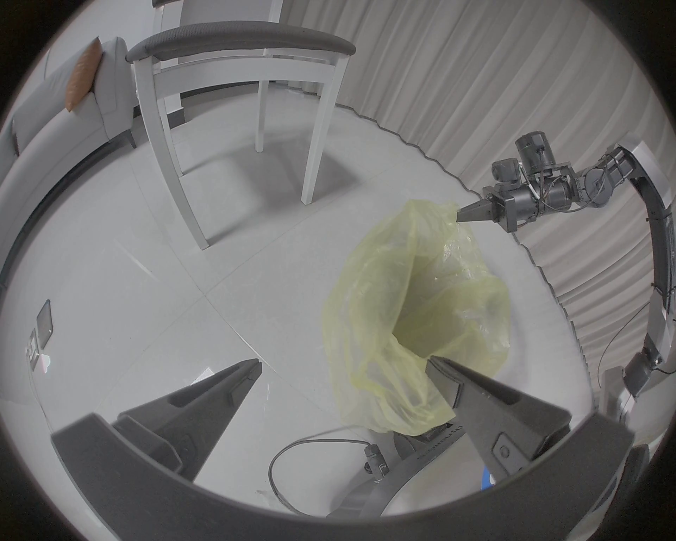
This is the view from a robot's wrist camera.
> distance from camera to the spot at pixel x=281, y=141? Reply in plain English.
71.6 cm or so.
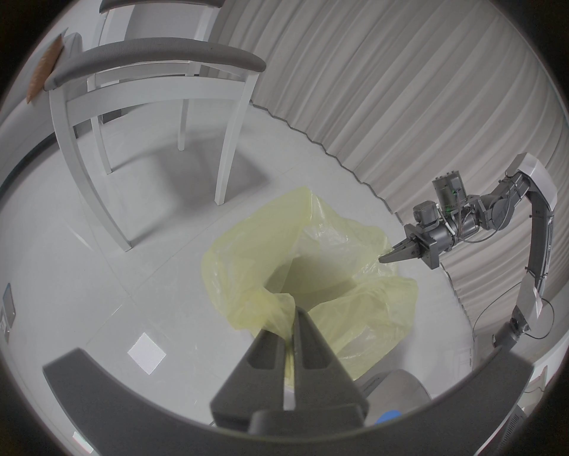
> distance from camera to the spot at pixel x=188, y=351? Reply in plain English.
26.5 cm or so.
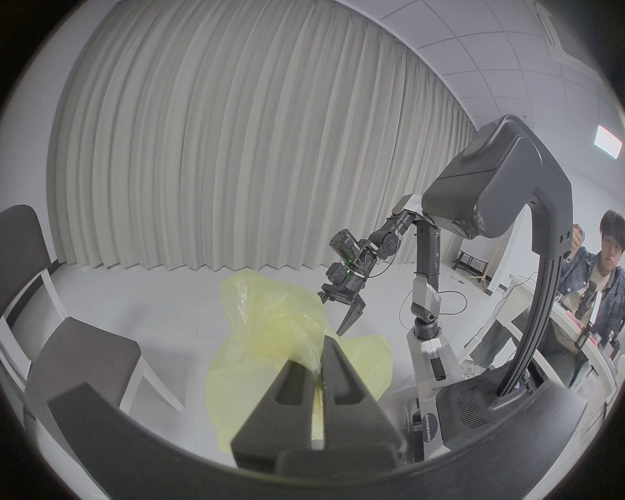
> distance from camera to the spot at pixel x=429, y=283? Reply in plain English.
43.8 cm or so.
